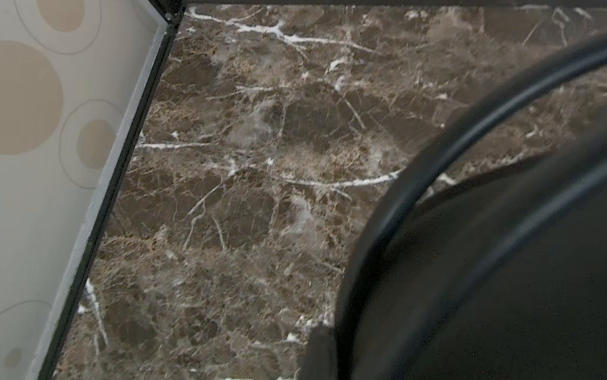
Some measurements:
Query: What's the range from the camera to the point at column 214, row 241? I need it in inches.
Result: 16.3
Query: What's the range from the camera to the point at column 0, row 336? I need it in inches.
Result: 17.3
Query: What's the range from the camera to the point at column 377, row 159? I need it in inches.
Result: 15.4
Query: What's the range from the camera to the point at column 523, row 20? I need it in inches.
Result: 15.1
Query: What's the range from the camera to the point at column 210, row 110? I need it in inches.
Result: 18.1
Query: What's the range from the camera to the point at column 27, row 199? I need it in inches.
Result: 17.2
